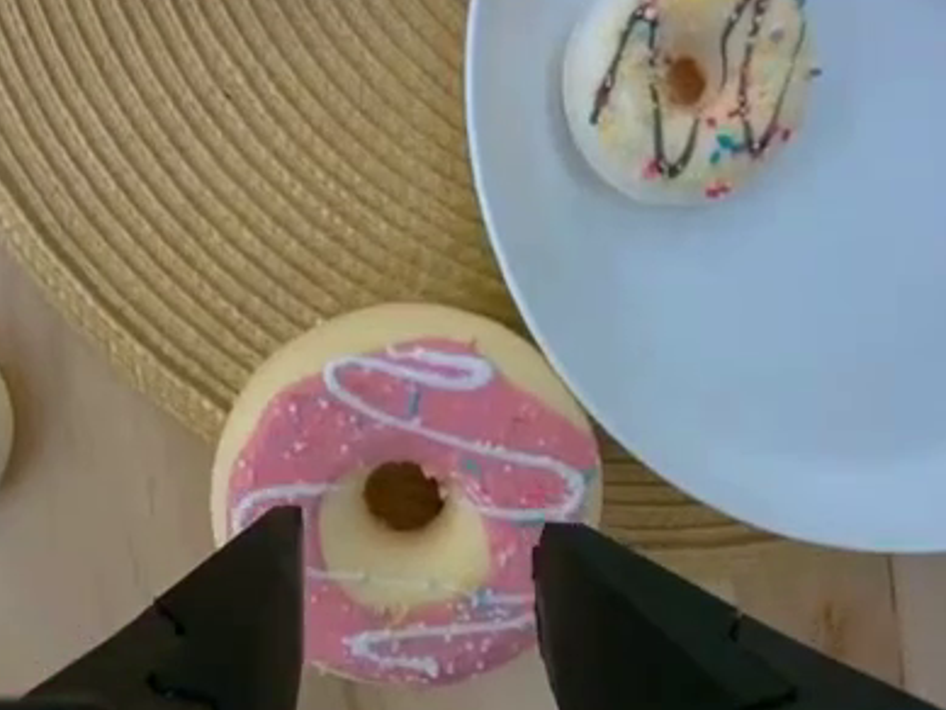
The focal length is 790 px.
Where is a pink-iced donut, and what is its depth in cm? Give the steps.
Position in the image: (407, 387)
Edge pixels: (299, 339), (527, 645)
Span in the image = sqrt((527 - 299)^2 + (645 - 339)^2) = 382 px
Actual span ≈ 7.9 cm
Distance = focal length * actual span / span in the image = 790 * 7.9 / 382 = 16.3 cm
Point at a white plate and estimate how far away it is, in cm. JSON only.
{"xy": [840, 339], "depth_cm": 16.9}
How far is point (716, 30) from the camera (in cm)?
15.0
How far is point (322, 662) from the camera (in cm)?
16.5
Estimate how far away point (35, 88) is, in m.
0.17
